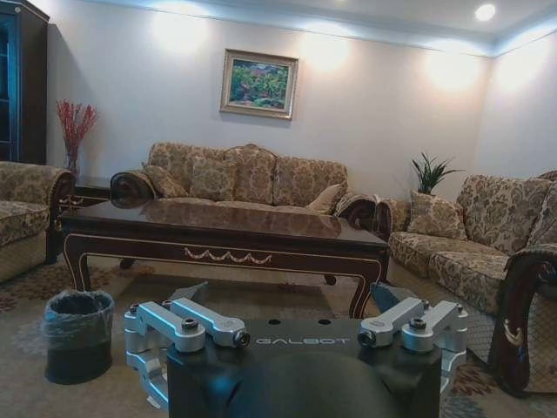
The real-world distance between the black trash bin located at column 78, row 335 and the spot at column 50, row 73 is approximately 3.38 metres.
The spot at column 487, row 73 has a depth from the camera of 3.84 metres.
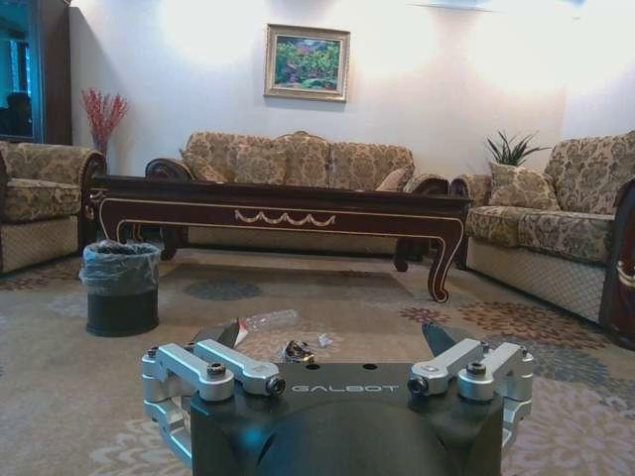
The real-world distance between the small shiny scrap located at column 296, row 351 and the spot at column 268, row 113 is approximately 3.07 metres.
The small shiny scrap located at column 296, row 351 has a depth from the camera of 1.10 metres.
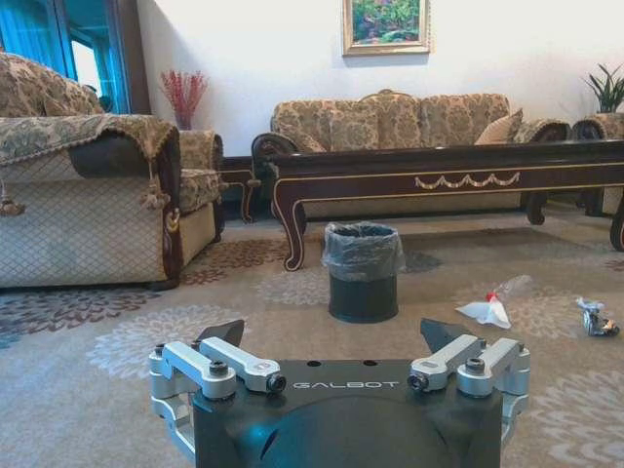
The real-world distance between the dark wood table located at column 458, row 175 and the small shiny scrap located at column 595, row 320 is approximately 0.81 metres.
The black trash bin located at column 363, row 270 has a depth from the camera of 1.13 metres.
